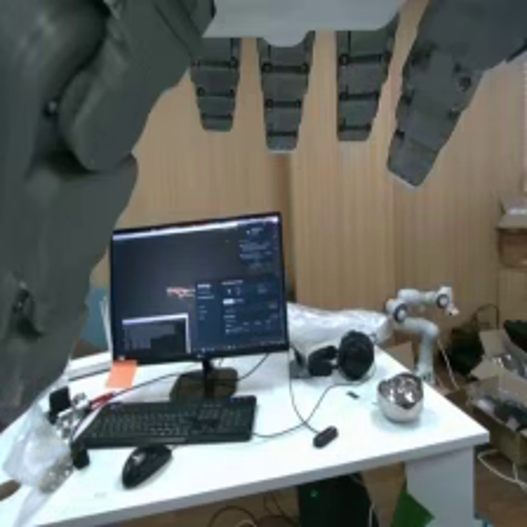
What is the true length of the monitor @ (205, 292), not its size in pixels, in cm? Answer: 53.4 centimeters.
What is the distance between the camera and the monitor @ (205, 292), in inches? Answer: 39.4 inches.
